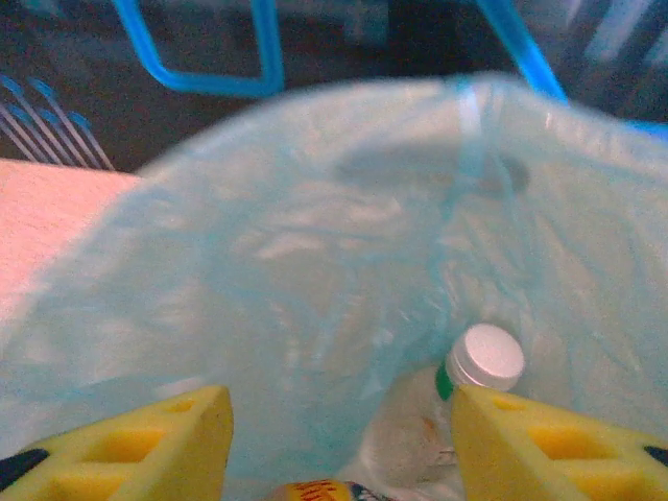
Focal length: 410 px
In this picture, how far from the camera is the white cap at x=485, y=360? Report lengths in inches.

8.9 inches

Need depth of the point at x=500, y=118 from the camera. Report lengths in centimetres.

15.0 centimetres

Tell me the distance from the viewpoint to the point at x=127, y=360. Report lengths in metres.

0.139 metres

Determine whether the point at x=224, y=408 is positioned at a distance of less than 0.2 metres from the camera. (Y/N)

Y

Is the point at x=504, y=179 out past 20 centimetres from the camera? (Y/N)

N

